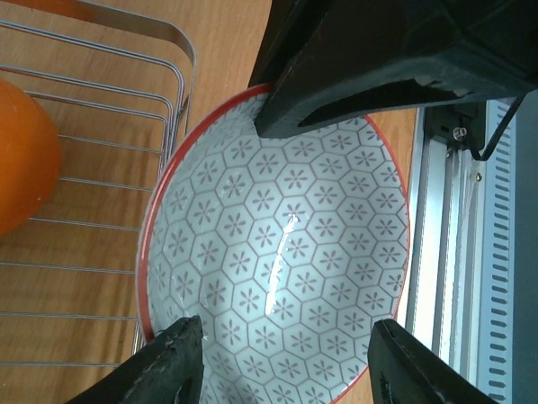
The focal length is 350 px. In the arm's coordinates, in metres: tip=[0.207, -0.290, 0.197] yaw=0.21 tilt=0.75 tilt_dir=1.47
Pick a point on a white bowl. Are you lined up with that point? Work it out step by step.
White bowl: pixel (274, 238)
Spot straight below the gripper: (248, 325)
Offset right in the image ~ 0.012 m
Offset up in the image ~ 0.038 m
Image right, in the arm's axes = (cos(yaw), sin(yaw)) = (cos(0.21), sin(0.21)) = (0.978, 0.208)
Image up, in the arm's axes = (-sin(yaw), cos(yaw)) = (-0.208, 0.978)
Move = offset right * image right + offset up * image up = 0.012 * (0.978, 0.208) + 0.038 * (-0.208, 0.978) = (0.004, 0.040) m
New position = tip + move = (0.207, -0.290) + (0.004, 0.040) = (0.211, -0.250) m
Distance to move = sqrt(0.004**2 + 0.040**2) = 0.040 m
Lined up (within 0.02 m)? 0.040 >= 0.02, so no
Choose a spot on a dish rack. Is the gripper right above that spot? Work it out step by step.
Dish rack: pixel (37, 318)
Spot straight below the gripper: (248, 325)
Offset right in the image ~ -0.124 m
Offset up in the image ~ -0.004 m
Image right, in the arm's axes = (cos(yaw), sin(yaw)) = (cos(0.21), sin(0.21)) = (0.978, 0.208)
Image up, in the arm's axes = (-sin(yaw), cos(yaw)) = (-0.208, 0.978)
Move = offset right * image right + offset up * image up = -0.124 * (0.978, 0.208) + (-0.004) * (-0.208, 0.978) = (-0.120, -0.030) m
New position = tip + move = (0.207, -0.290) + (-0.120, -0.030) = (0.087, -0.320) m
Distance to move = sqrt((-0.120)**2 + (-0.030)**2) = 0.124 m
Lined up (within 0.02 m)? 0.124 >= 0.02, so no
